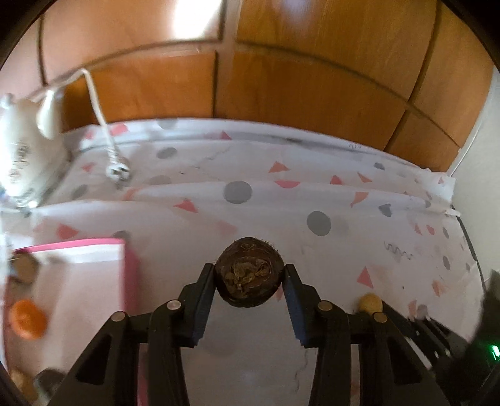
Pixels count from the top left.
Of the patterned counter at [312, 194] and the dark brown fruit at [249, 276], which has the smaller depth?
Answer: dark brown fruit
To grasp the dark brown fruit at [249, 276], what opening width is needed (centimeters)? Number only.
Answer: 4.0
